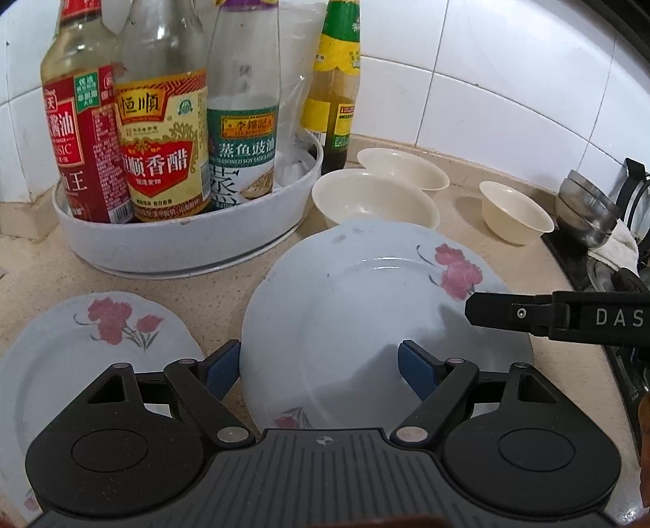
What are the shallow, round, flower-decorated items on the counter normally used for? Serving food
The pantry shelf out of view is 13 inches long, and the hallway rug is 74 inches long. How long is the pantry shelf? 13 inches
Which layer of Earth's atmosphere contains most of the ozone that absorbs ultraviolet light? Most of the ozone is found in the stratosphere.
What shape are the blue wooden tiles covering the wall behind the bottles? The wall tiles are white and glossy, not blue wood.
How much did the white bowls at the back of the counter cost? Can't tell from the photo.
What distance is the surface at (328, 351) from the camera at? 14.6 cm
